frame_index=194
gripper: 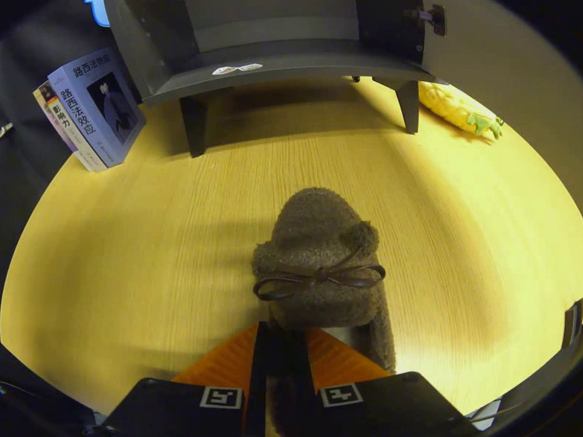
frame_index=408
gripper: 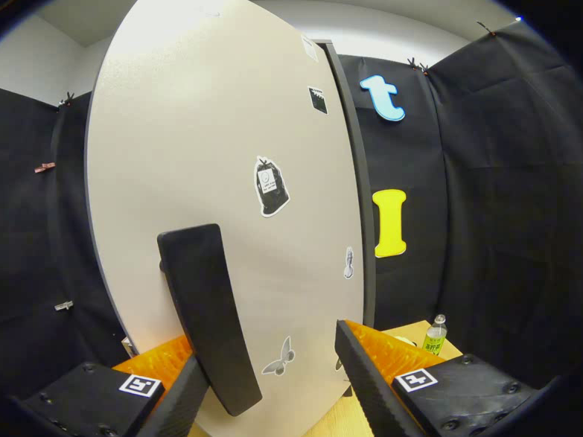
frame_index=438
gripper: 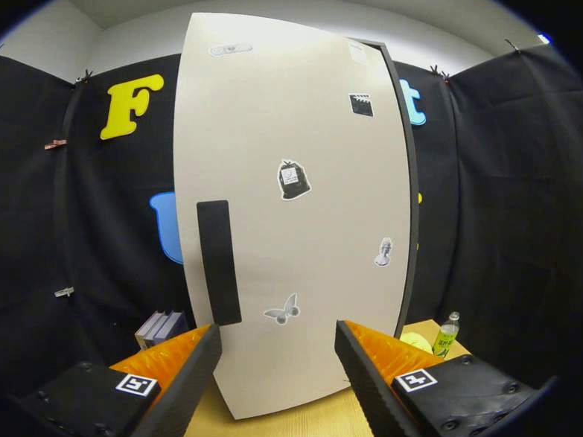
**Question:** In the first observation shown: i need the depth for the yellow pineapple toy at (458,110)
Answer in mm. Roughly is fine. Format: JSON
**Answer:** {"result_mm": 304}

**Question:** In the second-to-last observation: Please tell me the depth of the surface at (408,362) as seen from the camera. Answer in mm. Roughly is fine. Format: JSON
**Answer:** {"result_mm": 84}

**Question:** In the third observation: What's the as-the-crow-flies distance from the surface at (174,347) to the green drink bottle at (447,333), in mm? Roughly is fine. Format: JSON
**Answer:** {"result_mm": 718}

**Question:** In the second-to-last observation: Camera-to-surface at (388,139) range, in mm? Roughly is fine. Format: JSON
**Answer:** {"result_mm": 912}

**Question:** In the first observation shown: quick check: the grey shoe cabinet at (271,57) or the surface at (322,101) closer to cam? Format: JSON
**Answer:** {"result": "grey shoe cabinet at (271,57)"}

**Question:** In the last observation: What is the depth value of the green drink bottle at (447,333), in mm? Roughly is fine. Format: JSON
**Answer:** {"result_mm": 514}

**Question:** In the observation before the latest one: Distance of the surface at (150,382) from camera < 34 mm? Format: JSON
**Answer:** {"result": false}

